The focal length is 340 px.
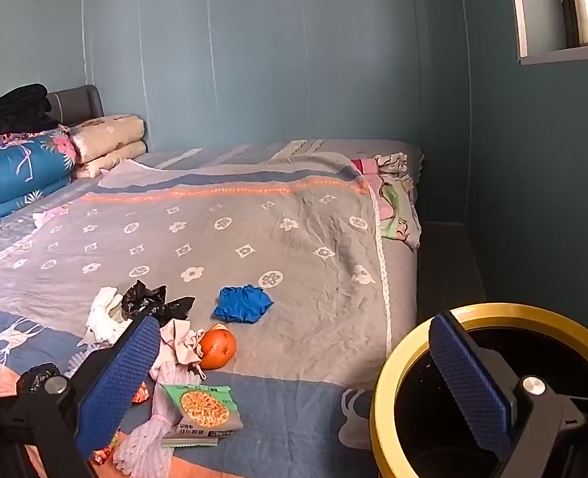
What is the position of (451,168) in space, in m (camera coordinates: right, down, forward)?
(0.846, -0.371, 1.629)

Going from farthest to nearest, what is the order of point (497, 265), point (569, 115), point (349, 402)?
point (497, 265), point (569, 115), point (349, 402)

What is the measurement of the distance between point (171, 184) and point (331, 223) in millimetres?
658

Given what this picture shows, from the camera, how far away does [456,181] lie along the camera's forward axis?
65.02 inches

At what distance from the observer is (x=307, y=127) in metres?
1.800

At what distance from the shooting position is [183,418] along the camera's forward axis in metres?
0.259

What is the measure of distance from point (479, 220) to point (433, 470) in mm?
1345

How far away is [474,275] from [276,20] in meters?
1.650

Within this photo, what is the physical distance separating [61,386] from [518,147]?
109.2 centimetres

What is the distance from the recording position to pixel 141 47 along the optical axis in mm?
1886

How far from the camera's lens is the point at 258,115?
1.856m

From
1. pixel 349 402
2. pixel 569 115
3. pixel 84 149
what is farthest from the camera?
pixel 84 149

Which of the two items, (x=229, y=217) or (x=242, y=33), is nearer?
(x=229, y=217)

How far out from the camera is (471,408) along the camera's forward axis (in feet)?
0.254

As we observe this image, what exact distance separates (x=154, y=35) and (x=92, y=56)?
2.403ft

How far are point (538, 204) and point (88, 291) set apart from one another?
3.427 ft

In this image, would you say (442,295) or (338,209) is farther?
(442,295)

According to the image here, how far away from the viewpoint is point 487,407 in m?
0.069

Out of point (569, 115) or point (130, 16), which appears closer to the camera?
point (569, 115)

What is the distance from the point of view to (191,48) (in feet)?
5.877

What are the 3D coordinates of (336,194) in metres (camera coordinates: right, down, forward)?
(0.101, -0.106, 0.791)

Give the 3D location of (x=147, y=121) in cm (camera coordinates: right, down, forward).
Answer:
(-105.0, -82.6, 212.1)

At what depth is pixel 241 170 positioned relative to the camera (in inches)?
42.95
